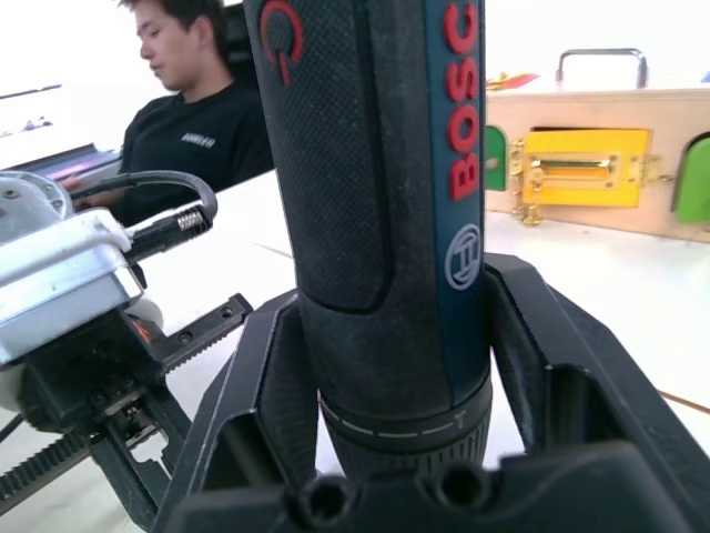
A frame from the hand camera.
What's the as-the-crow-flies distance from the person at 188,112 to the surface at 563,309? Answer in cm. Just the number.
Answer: 100.4
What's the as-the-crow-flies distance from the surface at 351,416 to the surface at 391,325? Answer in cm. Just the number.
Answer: 2.3
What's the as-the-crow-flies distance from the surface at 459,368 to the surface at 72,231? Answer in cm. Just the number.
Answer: 10.5
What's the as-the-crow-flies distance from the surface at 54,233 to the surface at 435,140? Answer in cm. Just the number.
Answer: 10.5
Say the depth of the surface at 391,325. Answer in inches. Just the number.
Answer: 2.7
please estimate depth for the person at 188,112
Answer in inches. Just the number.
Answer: 36.7
